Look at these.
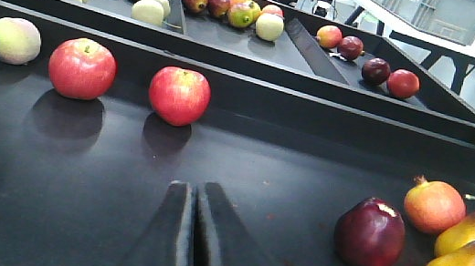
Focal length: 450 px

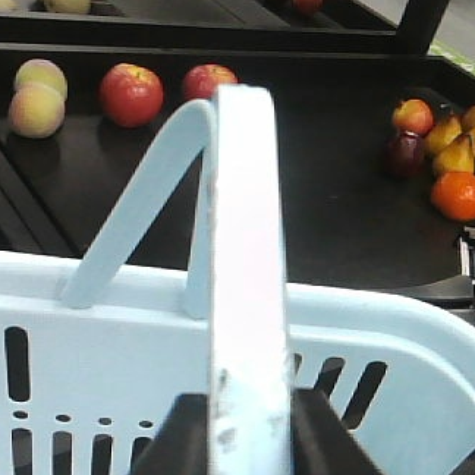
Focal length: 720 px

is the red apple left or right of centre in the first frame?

left

